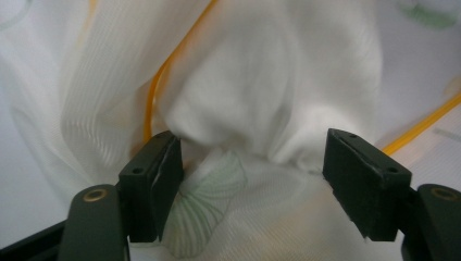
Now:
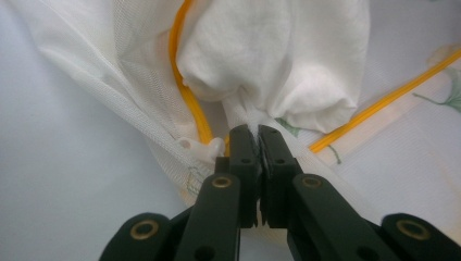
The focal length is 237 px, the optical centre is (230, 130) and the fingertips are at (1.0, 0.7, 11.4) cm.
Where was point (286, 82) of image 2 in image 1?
[287, 126]
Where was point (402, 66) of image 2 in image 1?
[418, 101]
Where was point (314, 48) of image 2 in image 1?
[319, 91]
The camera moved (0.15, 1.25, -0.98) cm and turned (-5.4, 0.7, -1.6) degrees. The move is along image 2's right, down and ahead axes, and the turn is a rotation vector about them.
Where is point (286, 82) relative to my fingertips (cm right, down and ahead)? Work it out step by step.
Match in image 1: (287, 126)
Lens distortion: small
Corrected for the turn = (287, 126) rotated by (5.4, -0.7, 1.6) degrees = (285, 105)
Disparity in y = 105 - 82 = 23 px
Pixels from centre = 105 - 130 = -25 px
Depth = (focal length × move down - pixels from centre × move ahead) / disparity = (237 × 1.25 - (-25) × (-0.98)) / 23 = (296.25 - 24.5) / 23 = 271.75 / 23 = 11.8 cm
Right of the camera = (x - centre x) × depth / focal length = (286 - 230) × 11.8 / 237 = 2.8 cm
Down from the camera = (y - centre y) × depth / focal length = (82 - 130) × 11.8 / 237 = -2.4 cm
From the fingertips = (right, down, depth) - fingertips = (2.8, -2.4, 11.8) - (1.0, 0.7, 11.4) = (1.8, -3.1, 0.4) cm
Would closing now pinch that exact spot? no
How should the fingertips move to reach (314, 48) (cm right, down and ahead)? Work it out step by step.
Match in image 1: (319, 91)
Lens distortion: small
Corrected for the turn = (319, 91) rotated by (5.4, -0.7, 1.6) degrees = (319, 70)
Disparity in y = 70 - 48 = 22 px
Pixels from centre = 70 - 130 = -60 px
Depth = (focal length × move down - pixels from centre × move ahead) / disparity = (237 × 1.25 - (-60) × (-0.98)) / 22 = (296.25 - 58.8) / 22 = 237.45 / 22 = 10.8 cm
Right of the camera = (x - centre x) × depth / focal length = (314 - 230) × 10.8 / 237 = 3.8 cm
Down from the camera = (y - centre y) × depth / focal length = (48 - 130) × 10.8 / 237 = -3.7 cm
From the fingertips = (right, down, depth) - fingertips = (3.8, -3.7, 10.8) - (1.0, 0.7, 11.4) = (2.8, -4.4, -0.6) cm
Would closing now pinch that exact spot? no
